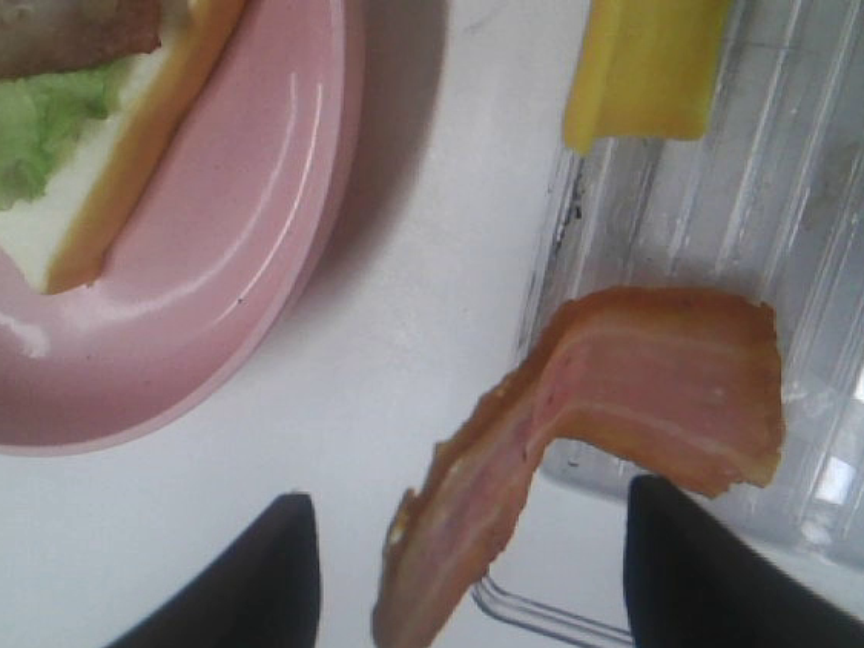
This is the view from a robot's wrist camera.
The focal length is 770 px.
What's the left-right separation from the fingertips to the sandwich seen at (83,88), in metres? left 0.084 metres
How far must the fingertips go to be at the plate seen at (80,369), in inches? 5.9 inches
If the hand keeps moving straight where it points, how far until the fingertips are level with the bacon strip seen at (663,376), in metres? 0.056 metres
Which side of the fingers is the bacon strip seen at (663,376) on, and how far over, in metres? right 0.047 metres
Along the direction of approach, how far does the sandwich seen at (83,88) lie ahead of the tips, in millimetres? 87 millimetres
